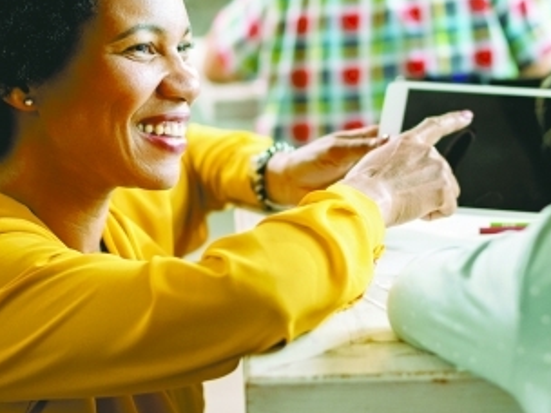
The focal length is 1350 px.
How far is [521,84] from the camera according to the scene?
1.76 metres

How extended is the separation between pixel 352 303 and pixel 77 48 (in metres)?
0.35

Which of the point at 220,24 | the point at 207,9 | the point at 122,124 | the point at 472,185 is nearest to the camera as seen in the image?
the point at 122,124

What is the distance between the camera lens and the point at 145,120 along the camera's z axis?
1.29 metres

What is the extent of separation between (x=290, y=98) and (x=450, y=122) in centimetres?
129

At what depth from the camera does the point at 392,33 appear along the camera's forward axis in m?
2.64

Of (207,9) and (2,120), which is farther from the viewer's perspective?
(207,9)

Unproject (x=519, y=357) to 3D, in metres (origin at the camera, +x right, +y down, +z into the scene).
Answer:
(0.18, 0.11, 1.01)

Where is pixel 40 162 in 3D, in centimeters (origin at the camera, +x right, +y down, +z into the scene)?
(-22, -4, 128)

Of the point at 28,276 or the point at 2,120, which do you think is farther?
the point at 2,120

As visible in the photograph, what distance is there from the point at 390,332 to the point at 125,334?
266 millimetres

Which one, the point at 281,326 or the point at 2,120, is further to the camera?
the point at 2,120

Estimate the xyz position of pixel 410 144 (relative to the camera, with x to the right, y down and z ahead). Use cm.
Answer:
(14, -6, 137)

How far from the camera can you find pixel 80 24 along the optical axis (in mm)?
1238

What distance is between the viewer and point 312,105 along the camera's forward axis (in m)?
2.70

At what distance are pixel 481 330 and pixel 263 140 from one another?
0.66 meters

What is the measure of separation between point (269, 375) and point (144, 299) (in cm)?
13

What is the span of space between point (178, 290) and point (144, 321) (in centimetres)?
4

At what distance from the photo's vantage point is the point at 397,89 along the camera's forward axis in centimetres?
153

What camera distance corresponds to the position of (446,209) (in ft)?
4.43

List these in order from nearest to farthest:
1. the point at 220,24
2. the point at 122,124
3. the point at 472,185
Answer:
the point at 122,124 < the point at 472,185 < the point at 220,24

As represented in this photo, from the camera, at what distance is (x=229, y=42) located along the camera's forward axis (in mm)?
2817

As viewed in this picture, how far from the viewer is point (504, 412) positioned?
3.65ft
